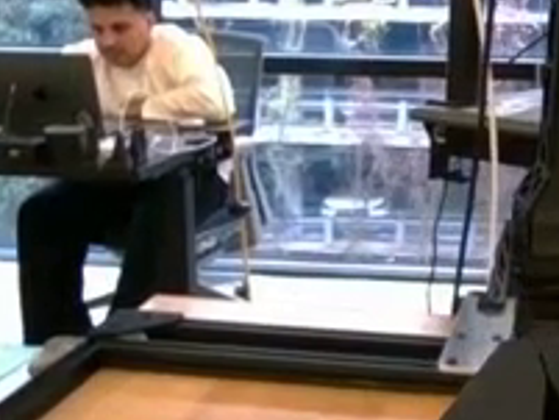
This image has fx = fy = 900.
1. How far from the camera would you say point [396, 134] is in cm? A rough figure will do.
331 cm
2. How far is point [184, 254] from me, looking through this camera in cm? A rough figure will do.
233 cm
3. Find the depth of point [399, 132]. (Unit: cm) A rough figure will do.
330 cm
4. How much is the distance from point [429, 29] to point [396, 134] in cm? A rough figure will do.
40 cm
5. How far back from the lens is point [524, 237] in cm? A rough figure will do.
64 cm
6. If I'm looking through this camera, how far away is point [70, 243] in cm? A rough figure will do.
245 cm
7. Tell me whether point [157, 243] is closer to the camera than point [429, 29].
yes
